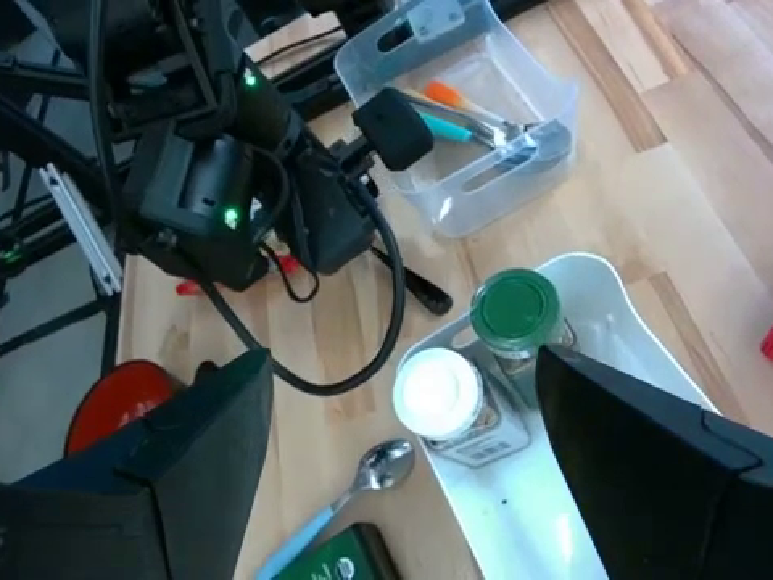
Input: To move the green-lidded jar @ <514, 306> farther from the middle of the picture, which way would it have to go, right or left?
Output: right
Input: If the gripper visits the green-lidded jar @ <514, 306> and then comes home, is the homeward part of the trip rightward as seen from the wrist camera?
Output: no
